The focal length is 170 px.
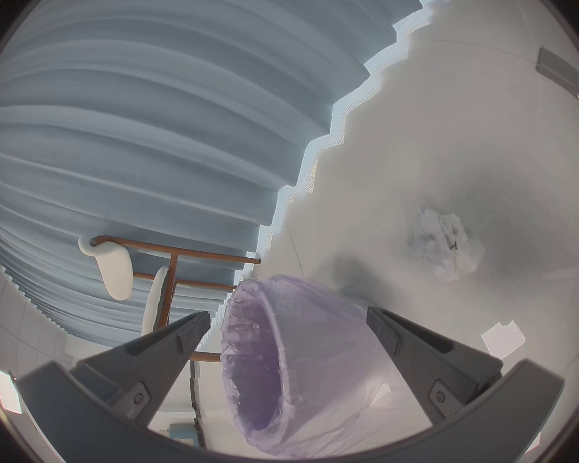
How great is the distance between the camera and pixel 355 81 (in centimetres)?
40.6

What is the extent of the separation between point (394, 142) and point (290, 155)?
35.4cm

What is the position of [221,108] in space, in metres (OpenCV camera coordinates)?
(-0.208, -0.376, 0.433)

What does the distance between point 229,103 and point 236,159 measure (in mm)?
177

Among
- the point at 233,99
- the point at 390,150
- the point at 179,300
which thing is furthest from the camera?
the point at 179,300

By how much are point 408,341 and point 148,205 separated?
783 millimetres

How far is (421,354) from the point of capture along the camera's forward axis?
4.7 cm

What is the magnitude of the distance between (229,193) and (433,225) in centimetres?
60.3

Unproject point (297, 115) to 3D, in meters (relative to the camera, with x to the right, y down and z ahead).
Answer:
(0.025, -0.357, 0.461)

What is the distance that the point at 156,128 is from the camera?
36.1 cm

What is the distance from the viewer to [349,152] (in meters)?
0.452

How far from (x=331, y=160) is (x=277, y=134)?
21.1 cm

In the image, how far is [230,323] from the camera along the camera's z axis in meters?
0.267

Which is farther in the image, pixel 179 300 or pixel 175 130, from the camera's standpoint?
pixel 179 300

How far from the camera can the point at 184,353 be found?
0.064 m

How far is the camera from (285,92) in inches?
16.20

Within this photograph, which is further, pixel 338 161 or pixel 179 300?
pixel 179 300

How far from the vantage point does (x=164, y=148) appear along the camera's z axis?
0.455 metres

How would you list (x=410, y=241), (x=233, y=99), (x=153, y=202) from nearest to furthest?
1. (x=410, y=241)
2. (x=233, y=99)
3. (x=153, y=202)

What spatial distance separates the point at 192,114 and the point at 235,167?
225 mm

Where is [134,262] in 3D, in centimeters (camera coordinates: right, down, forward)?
(-79.4, 16.1, 67.9)

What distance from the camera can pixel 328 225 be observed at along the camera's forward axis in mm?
472
